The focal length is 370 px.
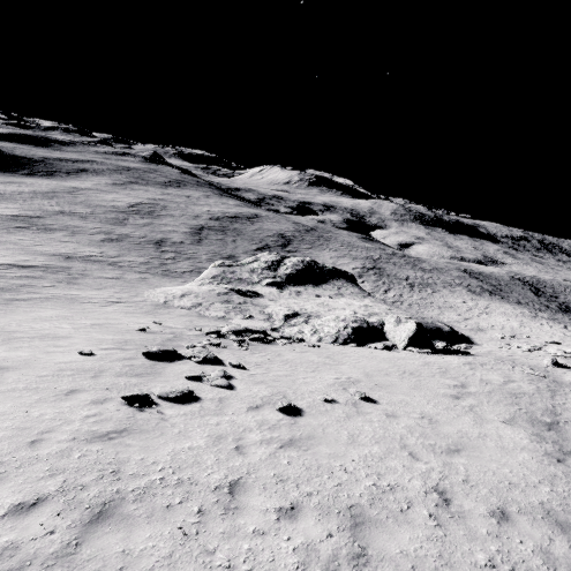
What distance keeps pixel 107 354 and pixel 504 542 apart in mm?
12924

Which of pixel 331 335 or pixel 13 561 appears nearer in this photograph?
pixel 13 561

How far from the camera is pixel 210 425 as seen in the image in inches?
344

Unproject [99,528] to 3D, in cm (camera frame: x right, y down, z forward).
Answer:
(-270, 354, 495)

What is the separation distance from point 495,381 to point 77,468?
16.3 meters

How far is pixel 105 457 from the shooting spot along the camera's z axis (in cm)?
672

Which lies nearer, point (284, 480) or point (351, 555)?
point (351, 555)

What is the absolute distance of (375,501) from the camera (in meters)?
6.72

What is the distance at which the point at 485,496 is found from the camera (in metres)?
7.47

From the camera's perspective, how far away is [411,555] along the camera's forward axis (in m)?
5.54

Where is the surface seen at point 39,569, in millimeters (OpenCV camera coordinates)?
(-3072, 3549, 4164)

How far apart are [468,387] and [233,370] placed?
944 centimetres

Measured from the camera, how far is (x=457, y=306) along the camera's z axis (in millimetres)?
55207

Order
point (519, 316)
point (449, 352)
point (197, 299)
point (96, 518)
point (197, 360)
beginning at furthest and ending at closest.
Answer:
1. point (519, 316)
2. point (197, 299)
3. point (449, 352)
4. point (197, 360)
5. point (96, 518)

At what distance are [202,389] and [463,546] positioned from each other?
7.60 m

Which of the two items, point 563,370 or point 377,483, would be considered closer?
point 377,483

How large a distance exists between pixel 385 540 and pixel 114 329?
1616cm

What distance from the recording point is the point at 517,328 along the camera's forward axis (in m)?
44.7

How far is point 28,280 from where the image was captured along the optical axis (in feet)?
87.9

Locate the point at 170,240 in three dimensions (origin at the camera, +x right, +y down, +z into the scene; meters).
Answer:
(-19.95, -7.52, 62.64)

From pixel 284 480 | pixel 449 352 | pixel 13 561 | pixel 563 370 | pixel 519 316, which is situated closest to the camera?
pixel 13 561

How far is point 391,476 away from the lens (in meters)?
7.61

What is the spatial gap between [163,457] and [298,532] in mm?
3039
